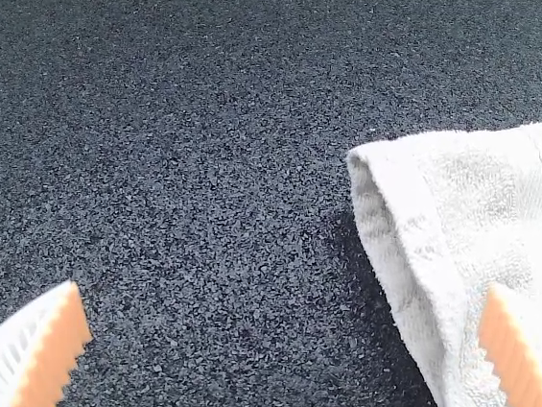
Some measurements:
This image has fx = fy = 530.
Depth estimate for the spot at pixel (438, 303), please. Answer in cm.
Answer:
The depth is 15.4 centimeters.
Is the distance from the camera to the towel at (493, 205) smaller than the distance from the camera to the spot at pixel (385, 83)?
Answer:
Yes
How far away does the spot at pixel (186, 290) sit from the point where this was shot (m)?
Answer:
It's roughly 0.190 meters from the lens.
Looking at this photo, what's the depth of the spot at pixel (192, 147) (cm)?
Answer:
22.3 centimeters.
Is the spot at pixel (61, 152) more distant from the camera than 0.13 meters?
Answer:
Yes
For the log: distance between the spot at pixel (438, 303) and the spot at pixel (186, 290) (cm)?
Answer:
About 9.0 centimeters, straight-line.
